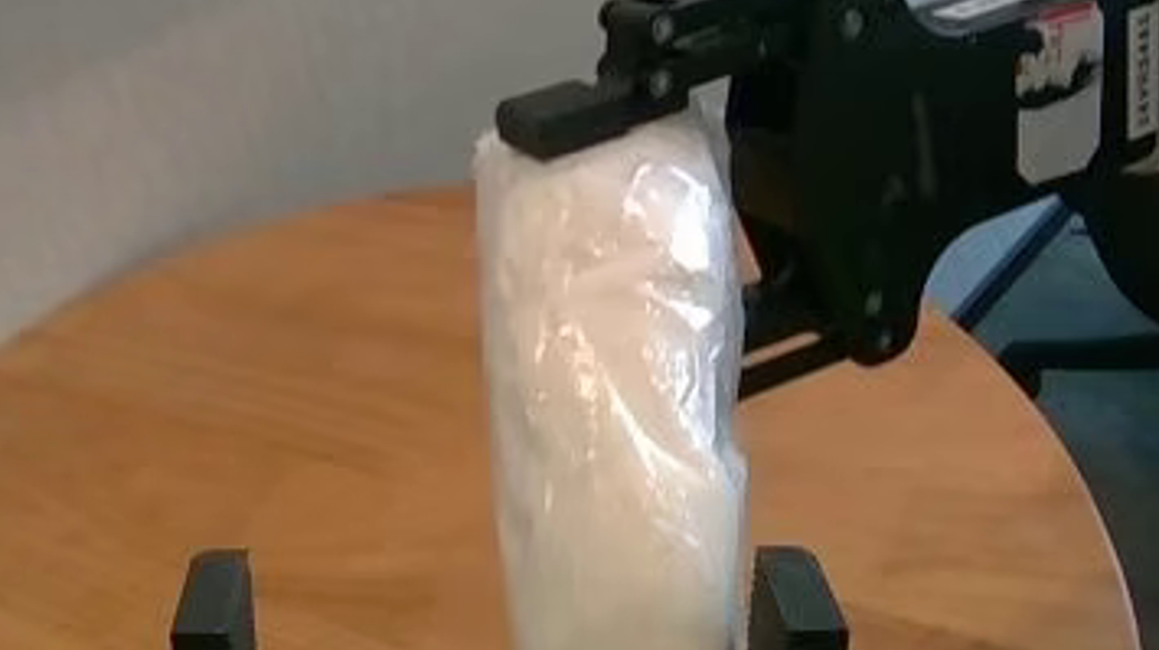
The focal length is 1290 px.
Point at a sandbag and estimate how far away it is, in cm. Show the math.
Pixel: (618, 455)
Edge pixels: (490, 466), (741, 455)
Span in the image = √((741 − 490)² + (466 − 455)²) = 251 px
Physical span ≈ 3.9 cm
Depth = focal length × physical span ÷ span in the image = 1290 × 3.9 ÷ 251 = 20.0 cm
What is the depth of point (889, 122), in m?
0.253
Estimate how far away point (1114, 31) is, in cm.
27.5
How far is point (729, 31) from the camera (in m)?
0.237
